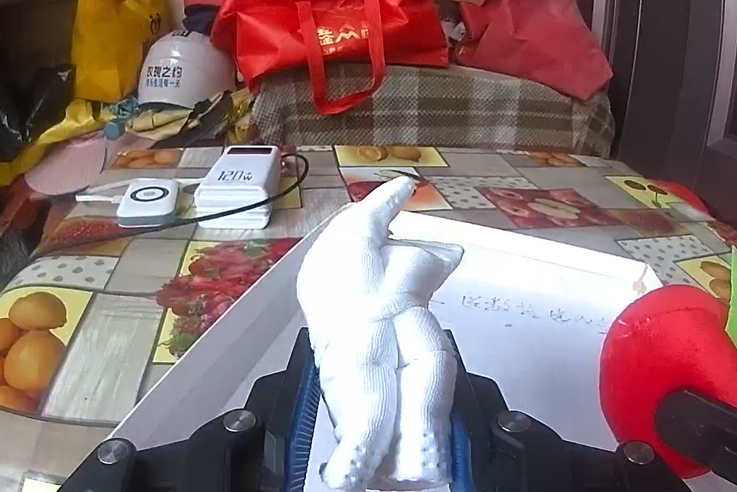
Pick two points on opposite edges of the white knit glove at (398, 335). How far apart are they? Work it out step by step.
Actual size: about 3.1 cm
Edges: (308, 330), (447, 339)
Size in pixels = sqrt((447 - 308)^2 + (339 - 330)^2) = 139 px
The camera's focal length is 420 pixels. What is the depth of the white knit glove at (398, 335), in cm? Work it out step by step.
Depth = focal length * actual size / size in pixels = 420 * 3.1 / 139 = 9.4 cm
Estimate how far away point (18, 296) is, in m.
0.232
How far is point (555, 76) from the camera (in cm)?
72.2
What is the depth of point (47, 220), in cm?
68.1
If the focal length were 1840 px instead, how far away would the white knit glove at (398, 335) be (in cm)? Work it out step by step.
Depth = focal length * actual size / size in pixels = 1840 * 3.1 / 139 = 41.0 cm
